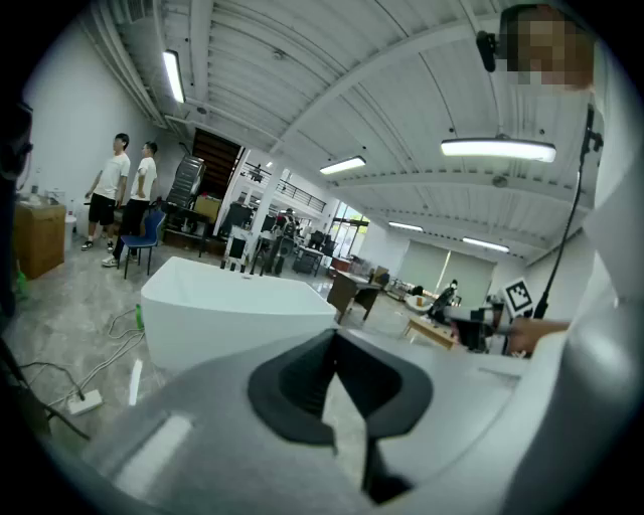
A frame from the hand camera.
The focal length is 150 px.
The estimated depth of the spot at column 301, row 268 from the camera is 4.50 m.
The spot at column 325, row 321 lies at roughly 1.30 m from the camera.
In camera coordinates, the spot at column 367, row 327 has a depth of 2.53 m.
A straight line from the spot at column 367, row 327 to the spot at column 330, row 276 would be 2.97 m long.
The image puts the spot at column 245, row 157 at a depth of 3.09 m.
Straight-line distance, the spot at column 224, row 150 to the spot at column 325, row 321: 4.64 m.
